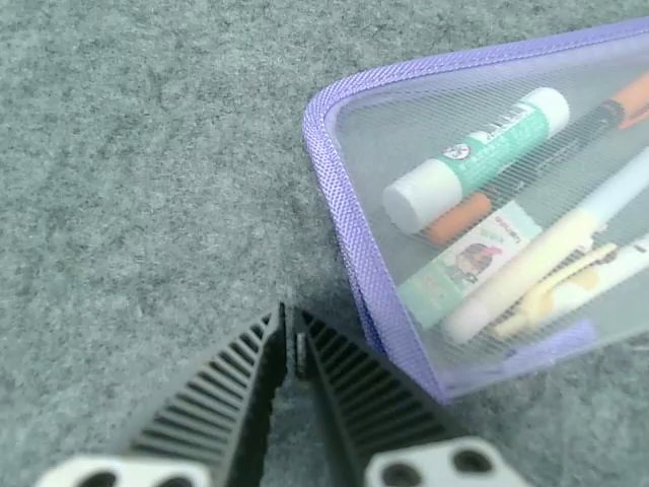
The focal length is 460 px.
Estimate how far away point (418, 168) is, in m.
0.181
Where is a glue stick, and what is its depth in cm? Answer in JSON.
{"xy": [476, 156], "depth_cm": 18.3}
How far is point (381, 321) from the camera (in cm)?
13.7
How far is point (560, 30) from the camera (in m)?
0.220
